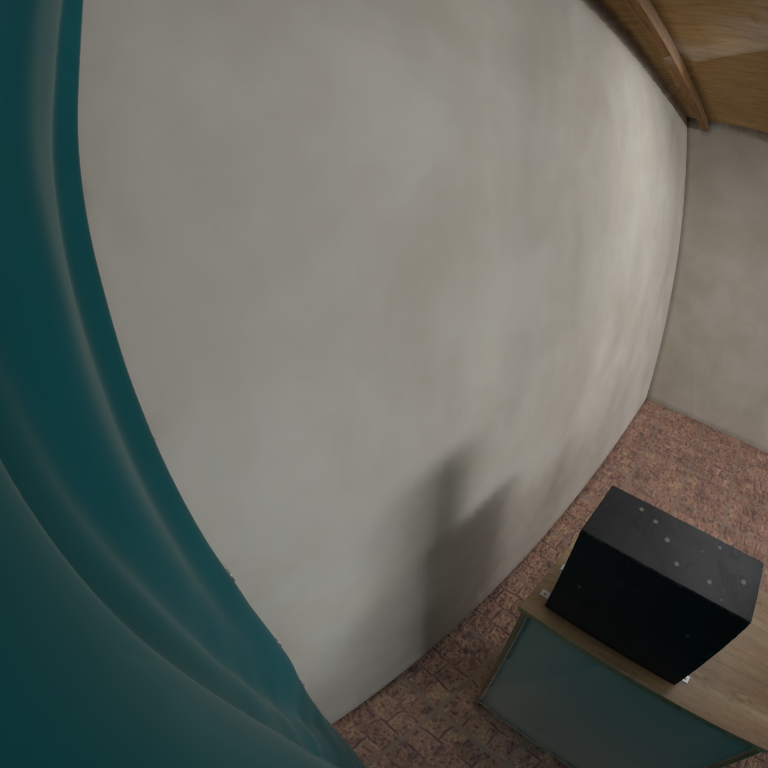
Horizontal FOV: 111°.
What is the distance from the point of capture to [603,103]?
0.922 m

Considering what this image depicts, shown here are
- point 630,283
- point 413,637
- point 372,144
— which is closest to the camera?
point 372,144

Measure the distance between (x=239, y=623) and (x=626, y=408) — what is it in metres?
2.828

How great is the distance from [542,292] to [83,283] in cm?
100.3

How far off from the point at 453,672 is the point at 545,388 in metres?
1.298

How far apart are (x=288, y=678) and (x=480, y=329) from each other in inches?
34.20

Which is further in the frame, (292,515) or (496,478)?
(496,478)

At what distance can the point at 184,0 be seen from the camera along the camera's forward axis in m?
0.252

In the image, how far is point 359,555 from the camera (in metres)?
0.840

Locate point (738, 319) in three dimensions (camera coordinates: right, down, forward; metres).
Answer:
(2.854, -0.519, 2.243)

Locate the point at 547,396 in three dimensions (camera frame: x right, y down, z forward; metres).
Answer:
(0.549, 0.042, 1.249)

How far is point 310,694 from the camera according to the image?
0.974 m

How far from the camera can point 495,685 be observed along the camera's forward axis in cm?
107.3

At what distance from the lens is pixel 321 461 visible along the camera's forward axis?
25.91 inches

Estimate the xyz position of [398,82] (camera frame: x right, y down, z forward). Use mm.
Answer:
(22, -460, 480)

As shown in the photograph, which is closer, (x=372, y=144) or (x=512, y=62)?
(x=372, y=144)

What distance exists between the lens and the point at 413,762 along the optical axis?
3.436 ft

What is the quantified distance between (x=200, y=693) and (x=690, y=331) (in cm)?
372.4

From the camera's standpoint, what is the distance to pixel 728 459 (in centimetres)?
231.0

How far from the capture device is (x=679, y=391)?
2.877 metres

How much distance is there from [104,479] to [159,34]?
0.452m

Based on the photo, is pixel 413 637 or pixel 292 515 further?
pixel 413 637

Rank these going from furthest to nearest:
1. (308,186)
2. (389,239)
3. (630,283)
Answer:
(630,283) → (389,239) → (308,186)
